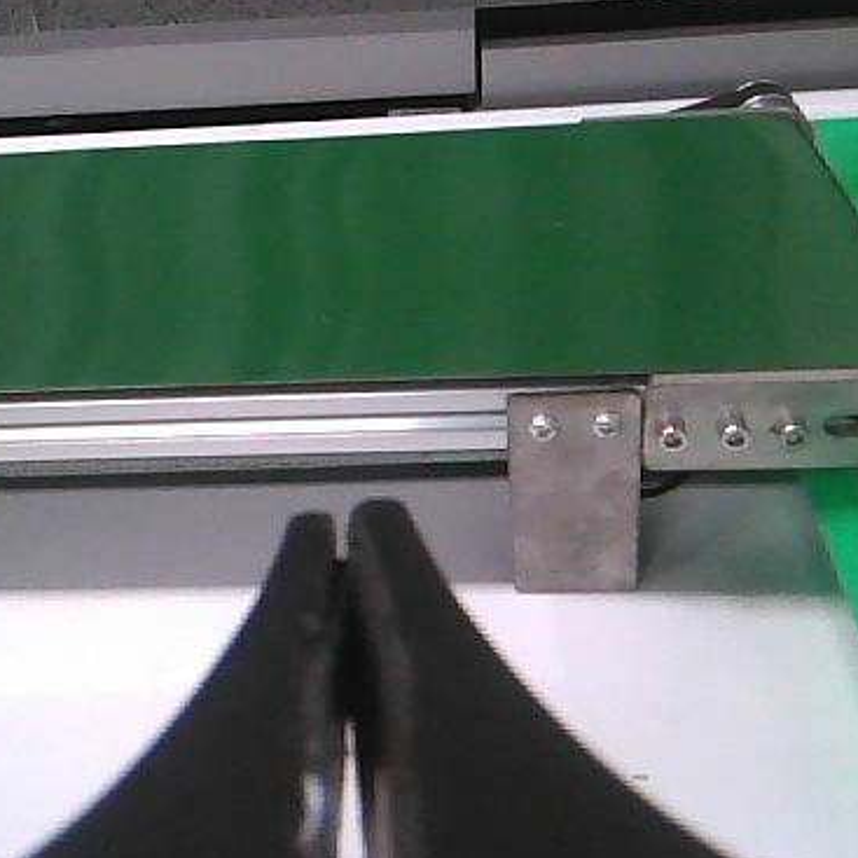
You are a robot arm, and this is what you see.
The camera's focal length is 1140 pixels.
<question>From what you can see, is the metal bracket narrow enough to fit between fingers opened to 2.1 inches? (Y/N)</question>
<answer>Y</answer>
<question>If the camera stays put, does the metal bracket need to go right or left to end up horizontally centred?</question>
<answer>left</answer>
